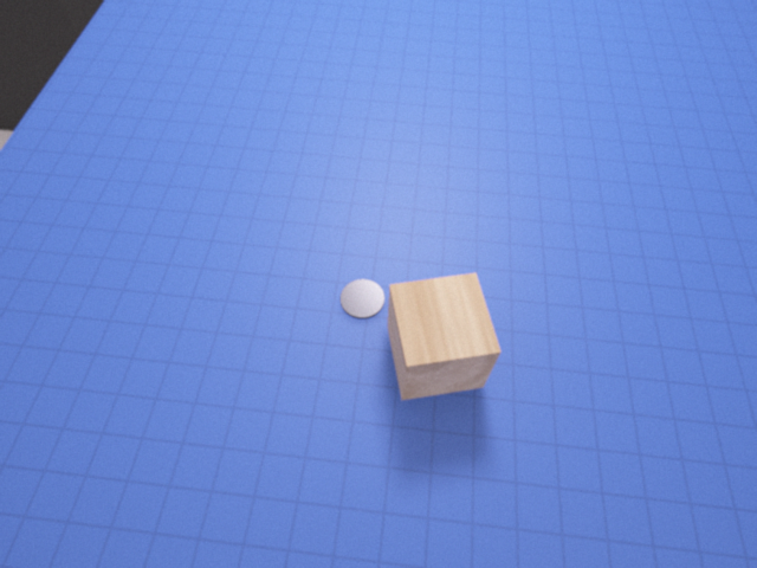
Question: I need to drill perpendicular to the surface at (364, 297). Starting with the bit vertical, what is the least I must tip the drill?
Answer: Roughly 0°.

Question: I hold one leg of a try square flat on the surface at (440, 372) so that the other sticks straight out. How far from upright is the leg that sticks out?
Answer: Roughly 90°.

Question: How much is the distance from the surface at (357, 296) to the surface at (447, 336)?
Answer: Roughly 7.4 centimeters.

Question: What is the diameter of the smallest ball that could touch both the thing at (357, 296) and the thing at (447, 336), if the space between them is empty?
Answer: Roughly 0.9 centimeters.

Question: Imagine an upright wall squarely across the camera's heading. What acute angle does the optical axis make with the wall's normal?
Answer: Roughly 58°.

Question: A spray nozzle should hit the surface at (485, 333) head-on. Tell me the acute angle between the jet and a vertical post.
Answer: Roughly 0°.

